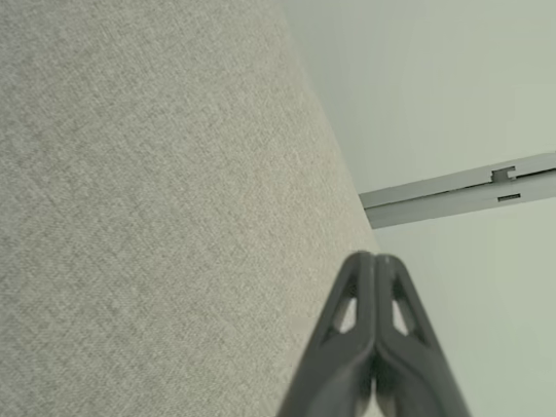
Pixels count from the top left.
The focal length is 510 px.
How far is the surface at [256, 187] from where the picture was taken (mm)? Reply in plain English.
The surface at [256, 187] appears at a camera distance of 248 mm.
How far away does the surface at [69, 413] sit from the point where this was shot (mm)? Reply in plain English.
The camera is separated from the surface at [69, 413] by 151 mm.
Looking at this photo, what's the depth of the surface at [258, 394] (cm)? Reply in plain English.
The distance from the camera to the surface at [258, 394] is 21.9 cm.
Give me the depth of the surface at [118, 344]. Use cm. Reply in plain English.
The distance between the lens and the surface at [118, 344] is 16.8 cm.
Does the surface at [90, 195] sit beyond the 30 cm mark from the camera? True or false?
False.
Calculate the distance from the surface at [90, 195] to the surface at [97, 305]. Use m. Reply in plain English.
Taking depth into account, the surface at [90, 195] and the surface at [97, 305] are 0.035 m apart.
